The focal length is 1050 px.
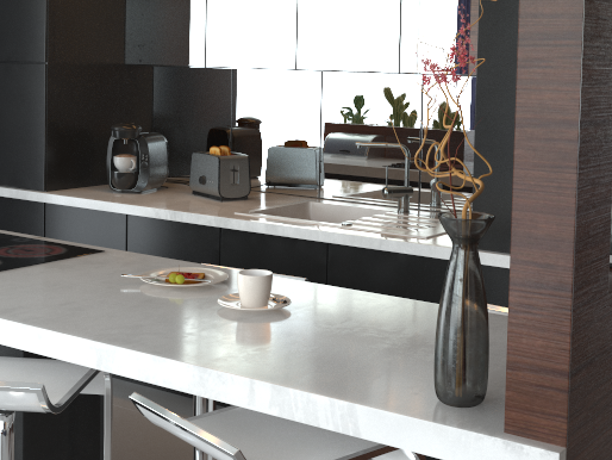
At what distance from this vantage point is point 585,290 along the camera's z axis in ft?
5.70

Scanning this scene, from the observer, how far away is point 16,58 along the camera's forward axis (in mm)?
4644

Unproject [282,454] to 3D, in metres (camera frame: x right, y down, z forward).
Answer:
(-0.04, 0.42, 2.02)

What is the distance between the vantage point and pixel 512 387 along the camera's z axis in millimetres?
1769

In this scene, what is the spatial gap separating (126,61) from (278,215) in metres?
1.20

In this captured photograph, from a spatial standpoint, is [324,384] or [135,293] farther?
[135,293]

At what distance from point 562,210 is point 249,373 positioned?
2.38 ft

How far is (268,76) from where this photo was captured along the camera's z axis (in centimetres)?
469

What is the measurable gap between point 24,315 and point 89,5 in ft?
8.32

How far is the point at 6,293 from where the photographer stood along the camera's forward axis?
2704 millimetres

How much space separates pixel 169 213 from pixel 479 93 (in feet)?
4.63

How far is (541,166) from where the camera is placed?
5.54ft

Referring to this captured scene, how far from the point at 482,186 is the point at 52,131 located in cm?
305

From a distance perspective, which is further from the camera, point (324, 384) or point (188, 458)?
point (188, 458)

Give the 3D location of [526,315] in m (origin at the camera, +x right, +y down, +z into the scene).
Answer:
(0.36, 0.14, 1.74)

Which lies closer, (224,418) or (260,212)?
(224,418)

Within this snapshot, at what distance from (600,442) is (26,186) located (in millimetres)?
3367

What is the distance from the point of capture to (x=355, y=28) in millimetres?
4175

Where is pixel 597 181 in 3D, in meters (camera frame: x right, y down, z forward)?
(0.48, -0.08, 1.74)

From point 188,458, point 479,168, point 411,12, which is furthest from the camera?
point 411,12

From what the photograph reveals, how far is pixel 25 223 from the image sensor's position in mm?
4721

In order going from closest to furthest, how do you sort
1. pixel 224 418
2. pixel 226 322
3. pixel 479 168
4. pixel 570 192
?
pixel 570 192 → pixel 224 418 → pixel 226 322 → pixel 479 168

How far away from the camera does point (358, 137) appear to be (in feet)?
14.6
